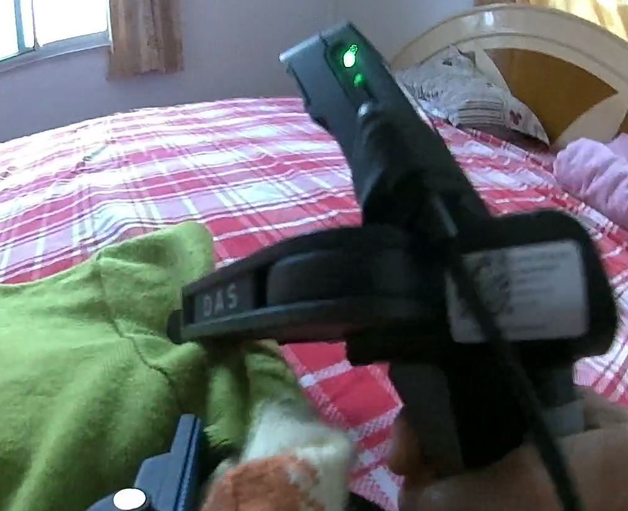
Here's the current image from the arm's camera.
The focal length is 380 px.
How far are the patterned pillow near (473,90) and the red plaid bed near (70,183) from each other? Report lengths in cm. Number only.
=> 114.3
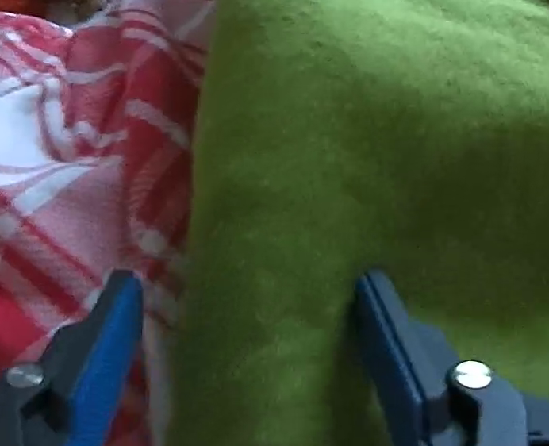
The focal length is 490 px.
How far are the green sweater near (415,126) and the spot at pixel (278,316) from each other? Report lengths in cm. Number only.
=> 6.1
